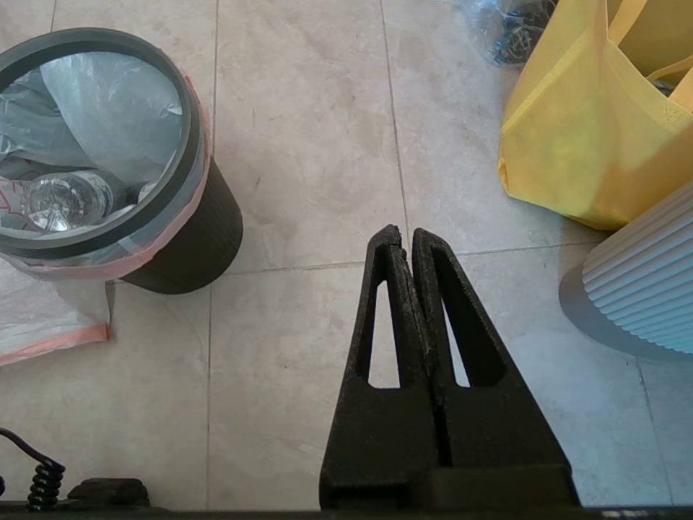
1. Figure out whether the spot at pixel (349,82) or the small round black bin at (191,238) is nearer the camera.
That would be the small round black bin at (191,238).
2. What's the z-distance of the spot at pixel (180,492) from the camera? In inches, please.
24.7 inches or so.
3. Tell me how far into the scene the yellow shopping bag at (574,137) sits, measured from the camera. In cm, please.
The camera is 57.8 centimeters from the yellow shopping bag at (574,137).
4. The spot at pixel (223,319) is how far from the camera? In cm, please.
The depth is 69.8 centimeters.
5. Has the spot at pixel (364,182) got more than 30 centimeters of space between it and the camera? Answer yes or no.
Yes
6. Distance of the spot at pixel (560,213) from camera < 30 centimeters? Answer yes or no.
No
